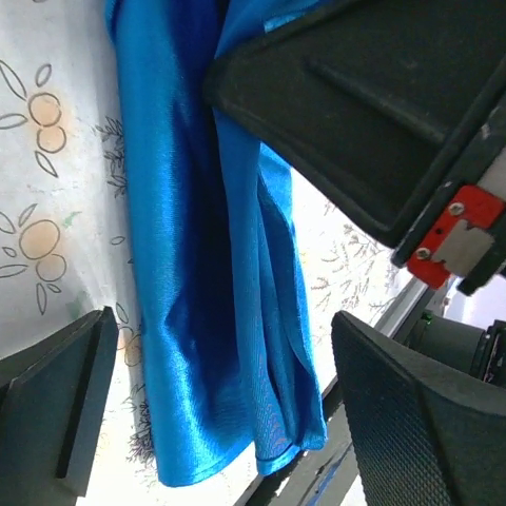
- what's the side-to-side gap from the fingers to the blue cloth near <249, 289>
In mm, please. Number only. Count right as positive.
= 9
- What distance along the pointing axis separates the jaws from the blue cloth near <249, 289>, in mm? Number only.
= 7
